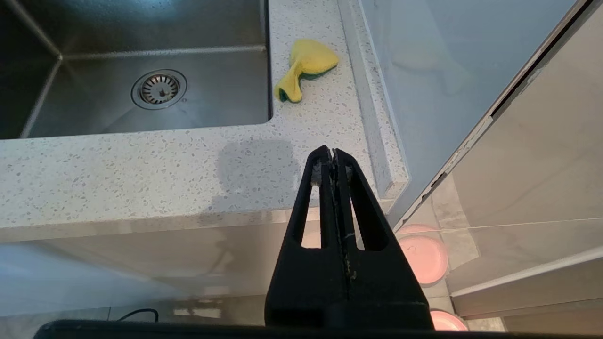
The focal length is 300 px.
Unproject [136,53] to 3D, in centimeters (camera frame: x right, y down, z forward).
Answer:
(-37.5, -26.0, 67.8)

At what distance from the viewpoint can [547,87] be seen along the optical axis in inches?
5.73

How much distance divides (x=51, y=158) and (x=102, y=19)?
1.446 feet

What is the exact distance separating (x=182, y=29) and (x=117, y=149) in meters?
0.438

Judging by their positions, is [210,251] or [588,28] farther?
[210,251]

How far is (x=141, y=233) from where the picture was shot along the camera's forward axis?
0.314 meters

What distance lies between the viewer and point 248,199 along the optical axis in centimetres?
29.7

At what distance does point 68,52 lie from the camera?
2.153 feet

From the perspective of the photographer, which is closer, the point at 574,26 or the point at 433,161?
the point at 574,26

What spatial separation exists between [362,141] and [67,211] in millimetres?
303

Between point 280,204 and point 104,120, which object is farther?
point 104,120

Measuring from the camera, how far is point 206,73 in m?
0.666

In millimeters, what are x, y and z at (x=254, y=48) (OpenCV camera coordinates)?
(-116, -283, 707)

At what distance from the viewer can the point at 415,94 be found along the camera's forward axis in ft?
0.823

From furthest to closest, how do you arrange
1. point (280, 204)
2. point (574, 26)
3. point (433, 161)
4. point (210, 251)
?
point (210, 251), point (280, 204), point (433, 161), point (574, 26)

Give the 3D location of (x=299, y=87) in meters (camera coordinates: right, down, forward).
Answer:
(-0.005, -0.099, 0.367)

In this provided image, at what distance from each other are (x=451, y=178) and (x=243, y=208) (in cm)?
18.4

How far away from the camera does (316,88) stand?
0.368 meters

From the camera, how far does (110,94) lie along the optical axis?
24.78 inches

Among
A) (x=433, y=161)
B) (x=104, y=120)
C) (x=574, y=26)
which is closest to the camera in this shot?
(x=574, y=26)

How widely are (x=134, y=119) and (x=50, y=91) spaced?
206 millimetres

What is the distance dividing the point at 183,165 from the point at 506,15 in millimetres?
285

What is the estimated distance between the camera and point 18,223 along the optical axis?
0.930 ft
